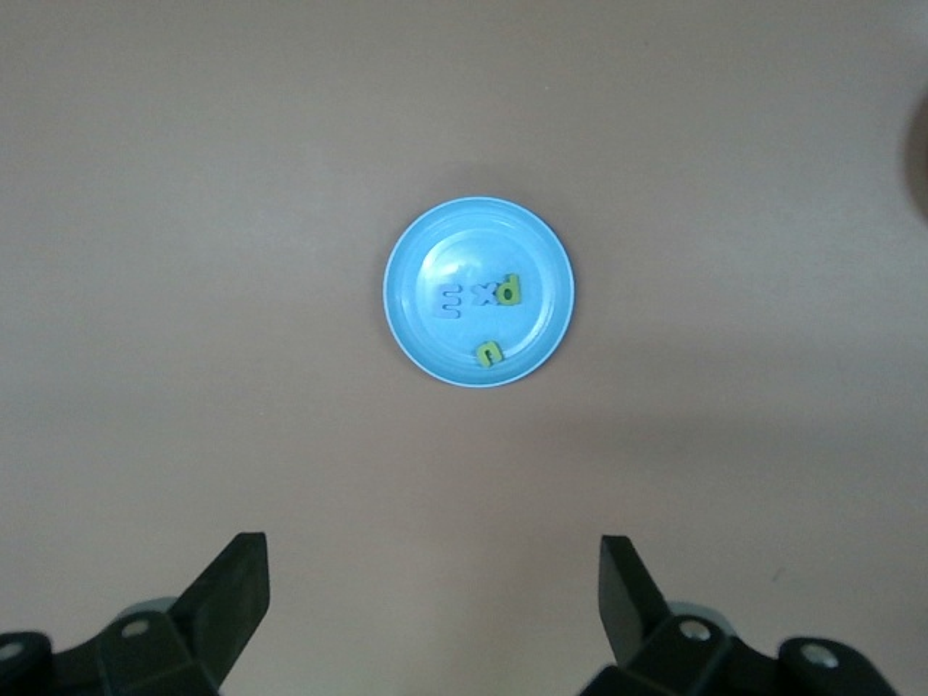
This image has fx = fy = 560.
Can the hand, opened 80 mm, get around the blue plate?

No

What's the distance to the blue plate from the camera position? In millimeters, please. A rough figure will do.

Relative to the camera, the blue plate sits at a depth of 601 mm.

